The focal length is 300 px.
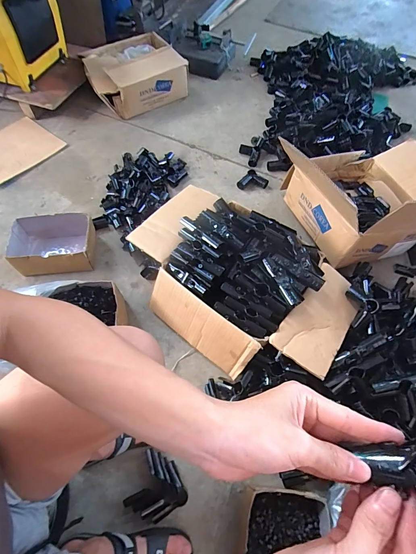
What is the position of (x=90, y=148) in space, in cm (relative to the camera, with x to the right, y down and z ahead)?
(-44.8, -49.1, 115.3)

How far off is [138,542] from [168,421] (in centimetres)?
49.3

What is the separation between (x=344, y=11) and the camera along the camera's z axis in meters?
1.839

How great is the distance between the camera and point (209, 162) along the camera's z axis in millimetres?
1124

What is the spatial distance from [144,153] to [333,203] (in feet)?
2.142

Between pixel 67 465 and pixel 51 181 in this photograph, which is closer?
pixel 67 465

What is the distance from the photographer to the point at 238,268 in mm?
722

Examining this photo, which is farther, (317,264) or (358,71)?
(358,71)

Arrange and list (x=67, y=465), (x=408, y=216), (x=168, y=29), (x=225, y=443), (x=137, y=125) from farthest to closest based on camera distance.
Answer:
(x=168, y=29) → (x=137, y=125) → (x=408, y=216) → (x=67, y=465) → (x=225, y=443)

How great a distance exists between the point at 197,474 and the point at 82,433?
0.419 m

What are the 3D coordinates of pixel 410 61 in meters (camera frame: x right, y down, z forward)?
(0.973, -1.035, 1.449)

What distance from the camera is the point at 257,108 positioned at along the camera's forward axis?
4.208 ft

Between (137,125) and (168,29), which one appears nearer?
(137,125)

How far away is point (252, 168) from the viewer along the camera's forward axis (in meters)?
1.099

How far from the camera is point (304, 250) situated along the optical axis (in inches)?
29.98

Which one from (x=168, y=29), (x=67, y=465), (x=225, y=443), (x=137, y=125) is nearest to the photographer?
(x=225, y=443)

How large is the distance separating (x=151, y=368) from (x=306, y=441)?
137 mm

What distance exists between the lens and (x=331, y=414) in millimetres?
253

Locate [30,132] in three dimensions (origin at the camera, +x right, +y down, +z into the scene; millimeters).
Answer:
(-707, -577, 1204)

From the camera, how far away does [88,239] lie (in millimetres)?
905

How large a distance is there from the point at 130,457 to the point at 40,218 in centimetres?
68.0

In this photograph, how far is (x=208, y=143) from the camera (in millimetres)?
1177

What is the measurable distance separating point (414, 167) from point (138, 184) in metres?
0.865
